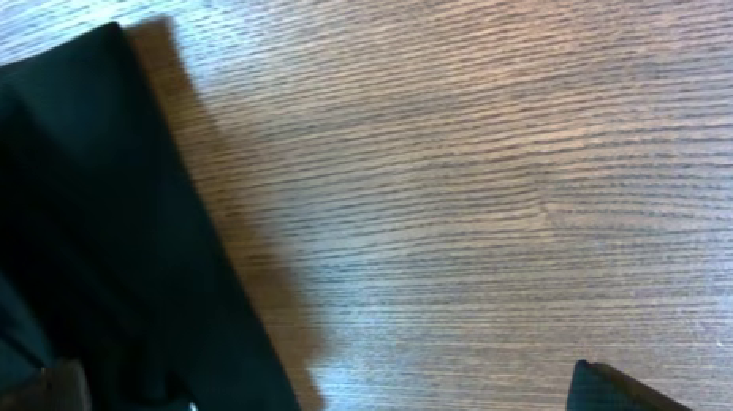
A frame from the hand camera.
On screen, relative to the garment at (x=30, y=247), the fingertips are lower.
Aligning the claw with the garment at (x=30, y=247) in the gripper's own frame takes 11.3 cm to the left and 2.3 cm down.
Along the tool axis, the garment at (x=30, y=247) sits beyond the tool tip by 8.9 cm.
